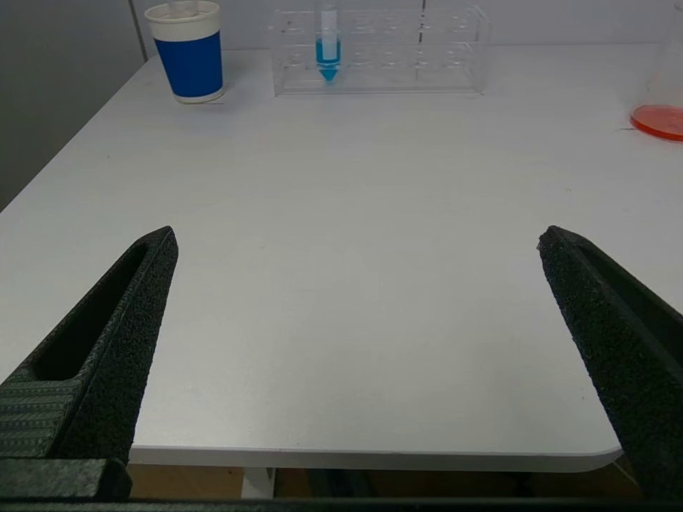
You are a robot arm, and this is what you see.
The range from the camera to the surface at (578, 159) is 42 centimetres.
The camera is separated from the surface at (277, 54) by 53 centimetres.
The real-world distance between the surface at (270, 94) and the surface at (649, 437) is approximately 53 centimetres.
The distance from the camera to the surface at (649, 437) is 8 centimetres.
